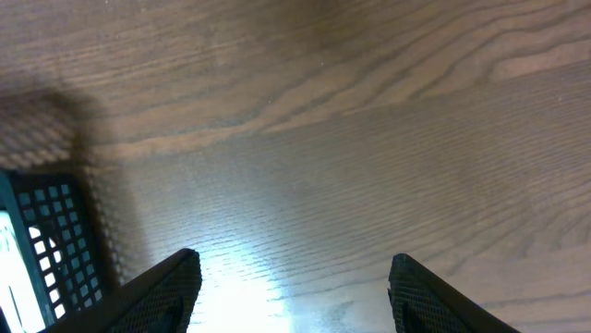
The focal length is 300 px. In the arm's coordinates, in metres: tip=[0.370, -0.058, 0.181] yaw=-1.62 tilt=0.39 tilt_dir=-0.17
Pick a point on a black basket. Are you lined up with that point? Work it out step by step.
Black basket: pixel (42, 199)
Where the gripper would land: (284, 194)
Offset right in the picture ≈ -0.185 m
Offset up in the picture ≈ 0.004 m
Picture right, in the arm's axes = (cos(yaw), sin(yaw)) = (cos(-1.62), sin(-1.62)) = (-0.049, -0.999)
Picture up, in the arm's axes = (-sin(yaw), cos(yaw)) = (0.999, -0.049)
Move = offset right × picture right + offset up × picture up = -0.185 × (-0.049, -0.999) + 0.004 × (0.999, -0.049) = (0.013, 0.185) m
New position = tip + move = (0.370, -0.058) + (0.013, 0.185) = (0.383, 0.127) m
Distance to move = √(0.013² + 0.185²) = 0.185 m
Lined up (within 0.02 m)? 0.185 ≥ 0.02, so no
